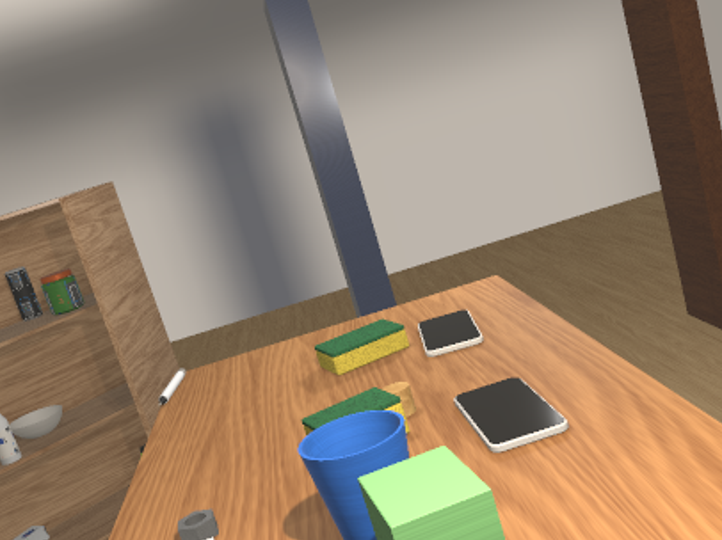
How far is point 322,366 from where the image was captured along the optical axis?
1.143m

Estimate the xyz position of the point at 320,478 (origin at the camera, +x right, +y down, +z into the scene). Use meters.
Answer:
(-0.029, 0.154, 0.629)

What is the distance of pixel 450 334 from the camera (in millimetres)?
1100

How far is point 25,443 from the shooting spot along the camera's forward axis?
6.915 ft

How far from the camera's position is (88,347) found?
2349 millimetres

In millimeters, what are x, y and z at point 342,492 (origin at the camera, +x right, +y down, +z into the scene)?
(-13, 163, 624)

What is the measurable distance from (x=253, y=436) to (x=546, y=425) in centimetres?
35.8

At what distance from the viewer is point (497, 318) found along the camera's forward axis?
114.0 cm

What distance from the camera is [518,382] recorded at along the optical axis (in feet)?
2.862

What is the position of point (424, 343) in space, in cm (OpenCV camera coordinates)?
(8.0, 9.4, 109.7)

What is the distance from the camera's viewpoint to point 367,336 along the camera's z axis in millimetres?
1119

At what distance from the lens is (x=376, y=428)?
686mm

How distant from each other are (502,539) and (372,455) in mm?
125

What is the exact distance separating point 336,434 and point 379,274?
7.231ft

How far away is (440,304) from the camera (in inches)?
50.99
